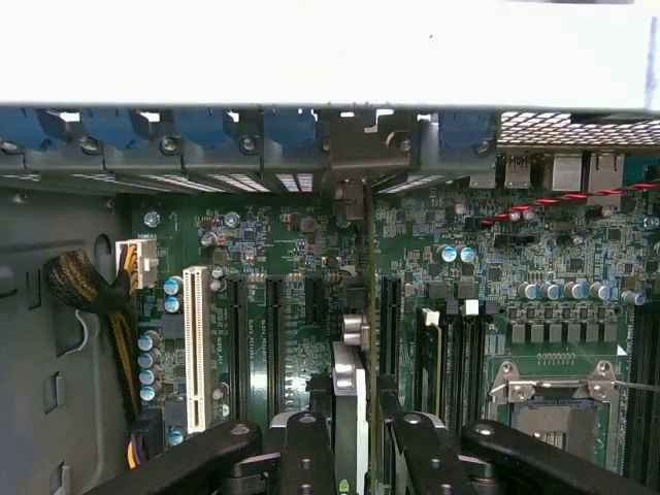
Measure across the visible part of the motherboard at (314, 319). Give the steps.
Real size ≈ 27.7 cm
Opposite edges: (137, 312), (631, 332)
Apparent size = sqrt((631 - 137)^2 + (332 - 312)^2) = 494 px
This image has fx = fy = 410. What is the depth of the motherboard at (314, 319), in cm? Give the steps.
Depth = focal length * real size / apparent size = 410 * 27.7 / 494 = 23.0 cm
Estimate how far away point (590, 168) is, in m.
0.190
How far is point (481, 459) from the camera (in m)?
0.095
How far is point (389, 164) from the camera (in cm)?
10.8
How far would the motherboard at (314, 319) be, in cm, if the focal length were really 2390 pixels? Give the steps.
Depth = focal length * real size / apparent size = 2390 * 27.7 / 494 = 134.0 cm
